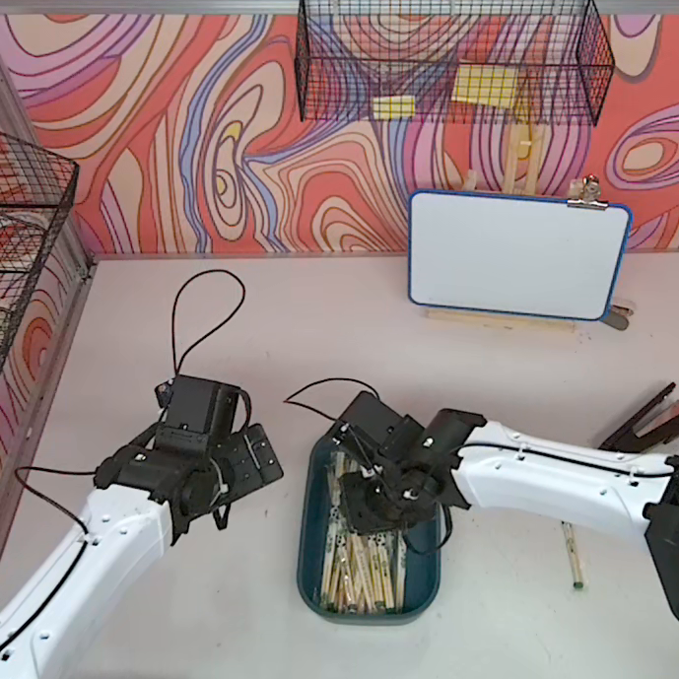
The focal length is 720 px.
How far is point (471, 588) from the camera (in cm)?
88.4
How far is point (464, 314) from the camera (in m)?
1.101
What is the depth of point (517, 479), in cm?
58.1
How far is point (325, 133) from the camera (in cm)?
109.6
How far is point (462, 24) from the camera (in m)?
0.971
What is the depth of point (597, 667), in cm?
81.8
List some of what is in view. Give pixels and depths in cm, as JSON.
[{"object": "small white whiteboard", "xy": [530, 254], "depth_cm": 99.9}, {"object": "wooden whiteboard stand", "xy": [521, 161], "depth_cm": 93.6}]
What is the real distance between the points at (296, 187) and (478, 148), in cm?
29.8
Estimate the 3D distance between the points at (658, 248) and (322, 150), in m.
0.610
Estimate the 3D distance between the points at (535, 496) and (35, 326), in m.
0.892
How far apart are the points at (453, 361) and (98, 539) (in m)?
0.661
